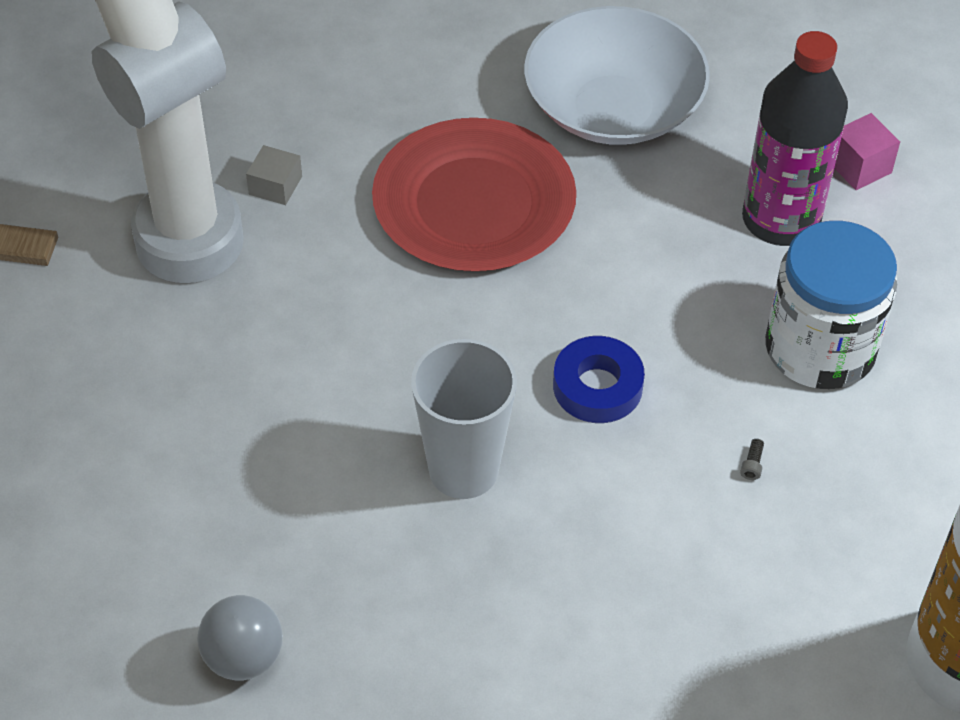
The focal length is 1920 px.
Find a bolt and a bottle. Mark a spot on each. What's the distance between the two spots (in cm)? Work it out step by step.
Bolt: pixel (753, 461), depth ≈ 139.1 cm
Bottle: pixel (796, 143), depth ≈ 143.9 cm
Offset across the image ≈ 23.9 cm
Depth offset = 143.9 - 139.1 = 4.8 cm
Straight-line distance = √(offset across the image² + depth offset²) = √(23.9² + 4.8²) = 24.4 cm
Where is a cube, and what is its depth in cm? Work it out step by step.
Pixel: (866, 152)
Opposite edges: (841, 175), (887, 129)
Size in the image = √((887 - 841)² + (175 - 129)²) = 65 px
Actual size ≈ 5.2 cm
Distance from the camera = focal length × actual size / size in the image = 1920 × 5.2 / 65 = 153.6 cm
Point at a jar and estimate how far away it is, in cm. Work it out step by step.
Pixel: (831, 304)
Opposite edges: (815, 387), (849, 222)
Size in the image = √((849 - 815)² + (387 - 222)²) = 168 px
Actual size ≈ 12.7 cm
Distance from the camera = focal length × actual size / size in the image = 1920 × 12.7 / 168 = 145.1 cm
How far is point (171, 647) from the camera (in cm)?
131.4
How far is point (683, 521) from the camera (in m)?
1.378
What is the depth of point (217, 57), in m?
1.360
